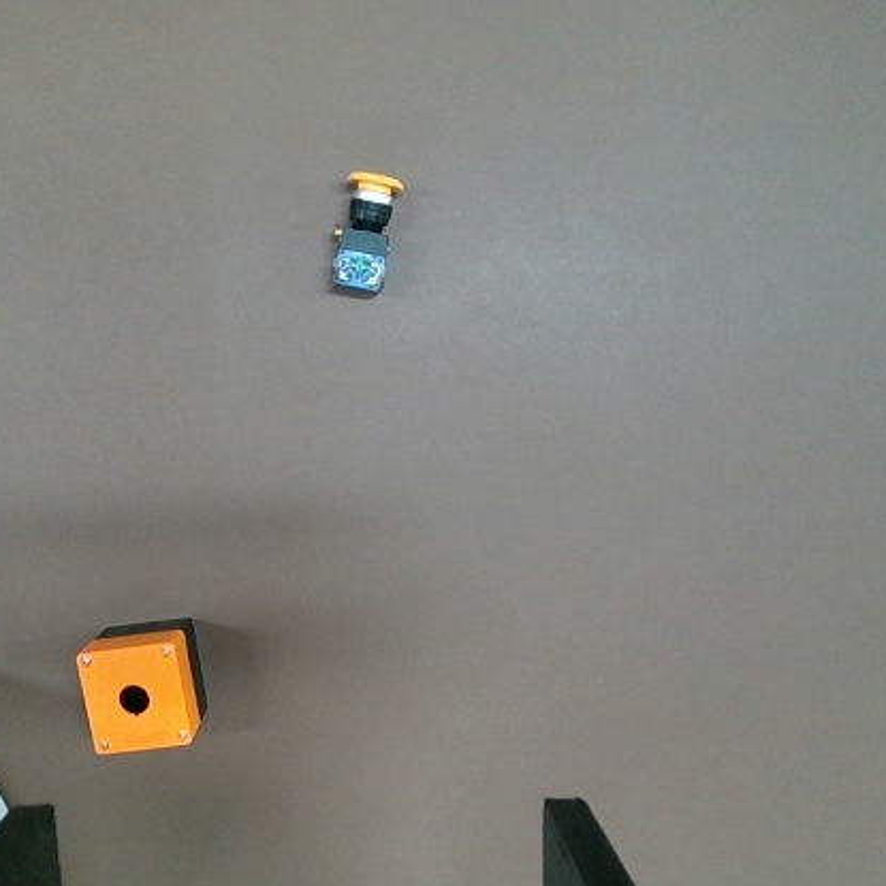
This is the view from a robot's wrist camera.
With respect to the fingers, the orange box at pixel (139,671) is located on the left.
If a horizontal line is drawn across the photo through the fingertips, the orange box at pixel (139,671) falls above it.
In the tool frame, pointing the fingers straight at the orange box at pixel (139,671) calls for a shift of 13.6 centimeters to the left and 9.7 centimeters down.
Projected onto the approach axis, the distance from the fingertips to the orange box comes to 40.9 centimeters.
